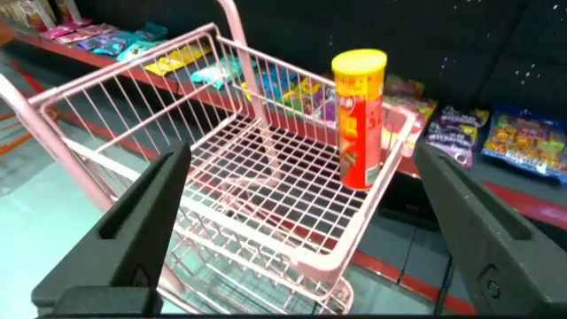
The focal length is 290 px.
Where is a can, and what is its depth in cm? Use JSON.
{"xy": [361, 120], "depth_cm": 40.2}
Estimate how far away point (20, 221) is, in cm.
125.6
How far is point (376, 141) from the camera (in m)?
0.430
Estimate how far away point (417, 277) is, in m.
0.890
